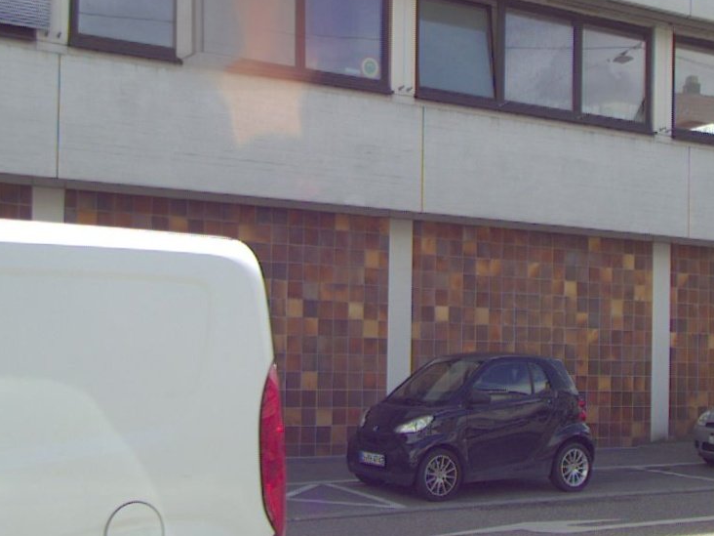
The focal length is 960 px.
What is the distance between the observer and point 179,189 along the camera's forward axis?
13130 mm

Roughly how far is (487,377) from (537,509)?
2.77m

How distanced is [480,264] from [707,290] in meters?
4.89

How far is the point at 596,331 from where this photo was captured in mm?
16450

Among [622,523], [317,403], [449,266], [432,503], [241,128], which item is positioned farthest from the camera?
[449,266]

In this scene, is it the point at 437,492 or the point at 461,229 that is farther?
the point at 461,229

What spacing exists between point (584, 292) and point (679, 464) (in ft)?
12.6

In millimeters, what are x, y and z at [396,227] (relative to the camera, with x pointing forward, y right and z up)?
(14702, 601, 577)

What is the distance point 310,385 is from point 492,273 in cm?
1261

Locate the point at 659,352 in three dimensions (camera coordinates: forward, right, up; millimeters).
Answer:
(17037, 5283, -1449)

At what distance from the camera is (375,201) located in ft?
46.2

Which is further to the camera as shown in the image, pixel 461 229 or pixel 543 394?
pixel 461 229

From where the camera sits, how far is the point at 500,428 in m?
10.6

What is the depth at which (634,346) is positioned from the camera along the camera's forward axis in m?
16.8

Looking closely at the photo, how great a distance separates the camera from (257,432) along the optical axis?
2904mm

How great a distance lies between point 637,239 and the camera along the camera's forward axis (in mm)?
16955

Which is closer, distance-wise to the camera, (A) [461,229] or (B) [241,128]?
(B) [241,128]

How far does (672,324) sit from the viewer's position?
679 inches

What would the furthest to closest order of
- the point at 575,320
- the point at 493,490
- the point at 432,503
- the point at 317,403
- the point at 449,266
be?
the point at 575,320, the point at 449,266, the point at 493,490, the point at 432,503, the point at 317,403

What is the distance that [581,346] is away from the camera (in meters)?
16.3

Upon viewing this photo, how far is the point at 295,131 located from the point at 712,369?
9.18 metres

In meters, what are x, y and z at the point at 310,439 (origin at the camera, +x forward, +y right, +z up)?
(3.01, -0.15, -0.52)

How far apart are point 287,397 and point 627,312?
1463cm
